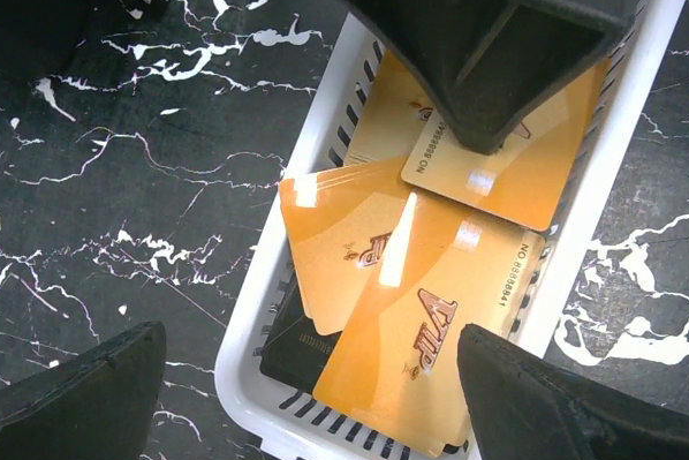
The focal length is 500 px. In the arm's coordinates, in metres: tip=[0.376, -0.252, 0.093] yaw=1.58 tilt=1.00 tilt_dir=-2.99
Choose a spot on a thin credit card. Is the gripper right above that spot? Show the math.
Thin credit card: pixel (449, 279)
Spot straight below the gripper: (335, 333)
Offset right in the picture ≈ 0.043 m
Offset up in the picture ≈ 0.021 m
Picture right, in the arm's axes = (cos(yaw), sin(yaw)) = (cos(1.58), sin(1.58)) = (-0.009, 1.000)
Picture up, in the arm's axes = (-sin(yaw), cos(yaw)) = (-1.000, -0.009)
Move = offset right × picture right + offset up × picture up = 0.043 × (-0.009, 1.000) + 0.021 × (-1.000, -0.009) = (-0.021, 0.043) m
Goal = tip + move = (0.376, -0.252) + (-0.021, 0.043) = (0.355, -0.209) m
Length of the move = √((-0.021)² + 0.043²) = 0.048 m
Lined up (within 0.02 m)? 0.048 ≥ 0.02, so no
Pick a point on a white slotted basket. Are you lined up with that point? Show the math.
White slotted basket: pixel (303, 431)
Spot straight below the gripper: (335, 333)
Offset right in the picture ≈ -0.011 m
Offset up in the picture ≈ -0.036 m
Picture right, in the arm's axes = (cos(yaw), sin(yaw)) = (cos(1.58), sin(1.58)) = (-0.009, 1.000)
Picture up, in the arm's axes = (-sin(yaw), cos(yaw)) = (-1.000, -0.009)
Move = offset right × picture right + offset up × picture up = -0.011 × (-0.009, 1.000) + (-0.036) × (-1.000, -0.009) = (0.036, -0.011) m
Goal = tip + move = (0.376, -0.252) + (0.036, -0.011) = (0.412, -0.263) m
Length of the move = √(0.036² + (-0.011)²) = 0.038 m
Lined up (within 0.02 m)? 0.038 ≥ 0.02, so no
